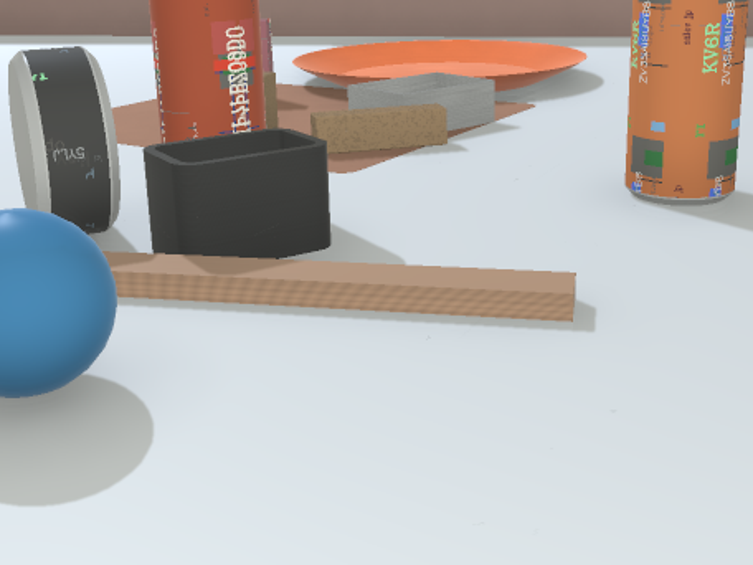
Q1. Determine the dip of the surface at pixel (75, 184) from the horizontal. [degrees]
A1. 76°

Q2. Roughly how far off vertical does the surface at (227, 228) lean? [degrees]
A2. 0°

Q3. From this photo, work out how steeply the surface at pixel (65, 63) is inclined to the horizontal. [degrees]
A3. 25°

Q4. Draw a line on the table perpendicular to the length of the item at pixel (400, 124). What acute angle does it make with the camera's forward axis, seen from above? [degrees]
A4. 14°

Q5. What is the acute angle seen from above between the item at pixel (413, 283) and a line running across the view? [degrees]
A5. 13°

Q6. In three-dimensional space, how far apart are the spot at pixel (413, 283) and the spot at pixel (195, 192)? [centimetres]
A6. 10.0 cm

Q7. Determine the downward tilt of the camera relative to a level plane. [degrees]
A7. 20°

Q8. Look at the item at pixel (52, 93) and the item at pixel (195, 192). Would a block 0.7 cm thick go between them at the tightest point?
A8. Yes

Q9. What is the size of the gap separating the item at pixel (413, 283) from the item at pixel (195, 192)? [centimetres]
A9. 0.6 cm

